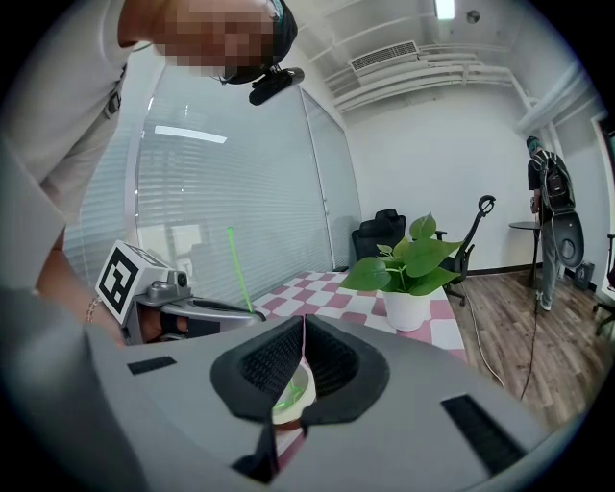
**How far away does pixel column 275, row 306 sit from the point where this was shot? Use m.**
0.477

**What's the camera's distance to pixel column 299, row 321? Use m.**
0.096

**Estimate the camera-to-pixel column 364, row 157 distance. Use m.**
1.890

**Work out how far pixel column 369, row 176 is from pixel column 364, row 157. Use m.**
0.306

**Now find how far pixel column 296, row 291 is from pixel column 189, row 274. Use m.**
0.389

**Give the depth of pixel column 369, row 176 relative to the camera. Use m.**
1.901

